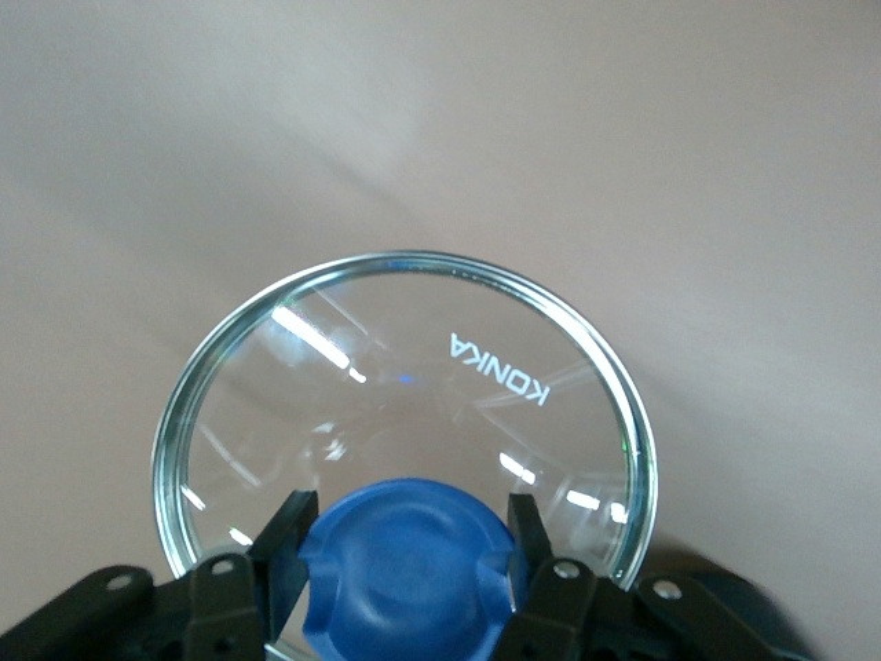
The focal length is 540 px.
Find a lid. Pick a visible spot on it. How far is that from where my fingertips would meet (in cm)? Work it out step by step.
Where the fingertips would meet: pixel (411, 538), depth: about 16.4 cm
Lid: pixel (423, 395), depth: about 28.4 cm
Forward = object depth - fingertip depth = 28.4 - 16.4 = 12.0 cm
Right of the fingertips: about -0.1 cm
Down from the fingertips: about -3.1 cm
Total distance = sqrt(forward^2 + right^2 + down^2) = sqrt(12.0^2 + (-0.1)^2 + (-3.1)^2) = 12.4 cm
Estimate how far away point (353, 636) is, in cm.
13.8
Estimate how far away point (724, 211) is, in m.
0.35
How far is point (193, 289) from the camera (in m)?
0.38
